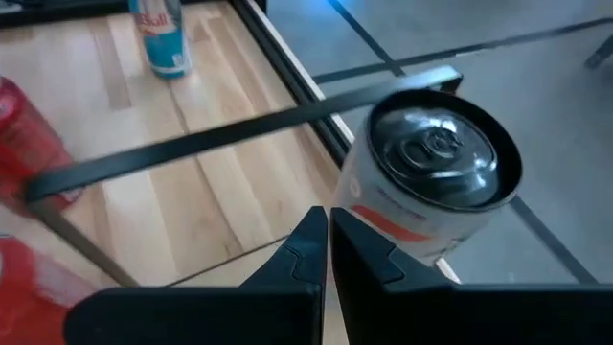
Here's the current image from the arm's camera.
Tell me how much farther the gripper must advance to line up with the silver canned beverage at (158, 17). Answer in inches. ~10.7 inches
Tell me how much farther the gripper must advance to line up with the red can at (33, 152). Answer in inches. ~4.8 inches
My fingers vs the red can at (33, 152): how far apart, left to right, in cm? Left: 21.3 centimetres
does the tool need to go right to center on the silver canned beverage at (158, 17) No
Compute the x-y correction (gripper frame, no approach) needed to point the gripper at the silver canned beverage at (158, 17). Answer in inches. Left: 6.7 inches, up: 3.6 inches
